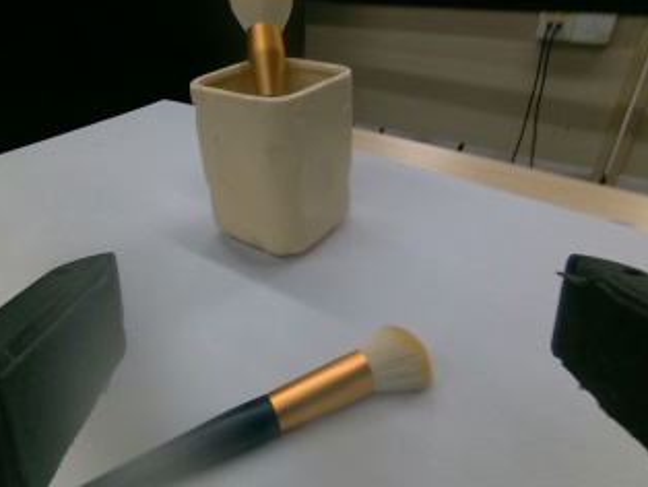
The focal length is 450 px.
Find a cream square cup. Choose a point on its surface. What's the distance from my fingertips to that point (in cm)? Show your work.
Where the fingertips would meet: pixel (331, 265), depth ≈ 11.2 cm
Cream square cup: pixel (273, 155), depth ≈ 25.1 cm
Forward = object depth − fingertip depth = 25.1 − 11.2 = 13.9 cm
Right of the fingertips ≈ -2.2 cm
Down from the fingertips ≈ -5.3 cm
Distance = √(forward² + right² + down²) = √(13.9² + (-2.2)² + (-5.3)²) = 15.0 cm
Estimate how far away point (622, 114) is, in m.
1.179
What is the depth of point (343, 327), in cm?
24.4
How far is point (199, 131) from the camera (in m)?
0.277
